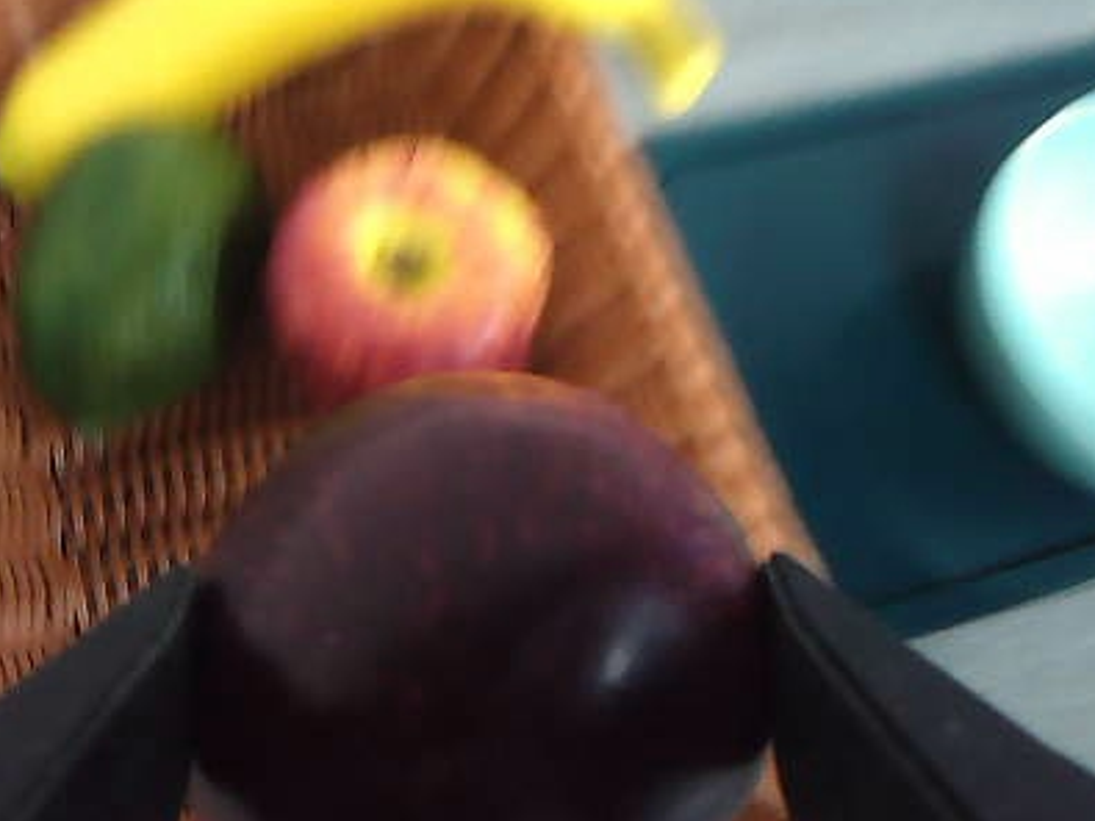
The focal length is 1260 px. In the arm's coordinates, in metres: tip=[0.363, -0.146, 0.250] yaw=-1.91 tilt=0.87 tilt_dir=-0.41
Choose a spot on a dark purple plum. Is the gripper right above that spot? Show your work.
Dark purple plum: at (480, 669)
Spot straight below the gripper: (496, 597)
Offset right in the image ≈ -0.003 m
Offset up in the image ≈ -0.012 m
Image right, in the arm's axes = (cos(yaw), sin(yaw)) = (cos(-1.91), sin(-1.91)) = (-0.333, -0.943)
Image up, in the arm's axes = (-sin(yaw), cos(yaw)) = (0.943, -0.333)
Move = offset right · image right + offset up · image up = -0.003 · (-0.333, -0.943) + (-0.012) · (0.943, -0.333) = (-0.010, 0.007) m
Goal = tip + move = (0.363, -0.146) + (-0.010, 0.007) = (0.353, -0.139) m
Length of the move = √((-0.010)² + 0.007²) = 0.012 m
Lined up (within 0.02 m)? 0.012 < 0.02, so yes
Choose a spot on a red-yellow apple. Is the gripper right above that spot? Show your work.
Red-yellow apple: at (406, 259)
Spot straight below the gripper: (496, 597)
Offset right in the image ≈ -0.010 m
Offset up in the image ≈ 0.117 m
Image right, in the arm's axes = (cos(yaw), sin(yaw)) = (cos(-1.91), sin(-1.91)) = (-0.333, -0.943)
Image up, in the arm's axes = (-sin(yaw), cos(yaw)) = (0.943, -0.333)
Move = offset right · image right + offset up · image up = -0.010 · (-0.333, -0.943) + 0.117 · (0.943, -0.333) = (0.114, -0.030) m
Goal = tip + move = (0.363, -0.146) + (0.114, -0.030) = (0.477, -0.176) m
Length of the move = √(0.114² + (-0.030)²) = 0.118 m
Lined up (within 0.02 m)? 0.118 ≥ 0.02, so no
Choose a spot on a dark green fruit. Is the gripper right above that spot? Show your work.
Dark green fruit: at (134, 264)
Spot straight below the gripper: (496, 597)
Offset right in the image ≈ -0.074 m
Offset up in the image ≈ 0.119 m
Image right, in the arm's axes = (cos(yaw), sin(yaw)) = (cos(-1.91), sin(-1.91)) = (-0.333, -0.943)
Image up, in the arm's axes = (-sin(yaw), cos(yaw)) = (0.943, -0.333)
Move = offset right · image right + offset up · image up = -0.074 · (-0.333, -0.943) + 0.119 · (0.943, -0.333) = (0.137, 0.030) m
Goal = tip + move = (0.363, -0.146) + (0.137, 0.030) = (0.500, -0.116) m
Length of the move = √(0.137² + 0.030²) = 0.140 m
Lined up (within 0.02 m)? 0.140 ≥ 0.02, so no
